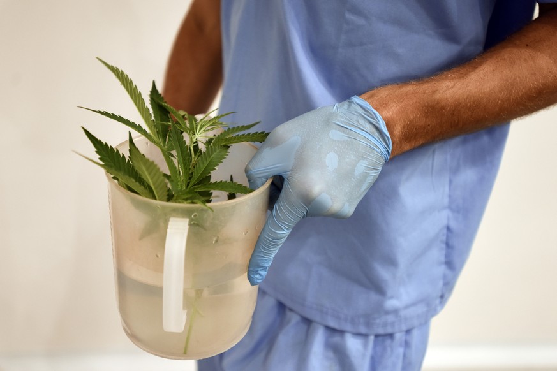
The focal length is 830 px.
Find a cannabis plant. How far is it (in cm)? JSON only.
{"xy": [174, 150], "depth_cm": 69.6}
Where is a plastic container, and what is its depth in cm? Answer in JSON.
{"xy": [185, 264], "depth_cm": 66.7}
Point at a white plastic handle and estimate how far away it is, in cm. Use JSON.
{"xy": [174, 276], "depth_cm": 64.4}
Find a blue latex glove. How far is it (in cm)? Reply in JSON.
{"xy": [317, 170], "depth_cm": 70.5}
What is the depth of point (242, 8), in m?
0.85
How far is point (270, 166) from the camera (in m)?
0.70
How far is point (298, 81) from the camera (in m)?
0.80
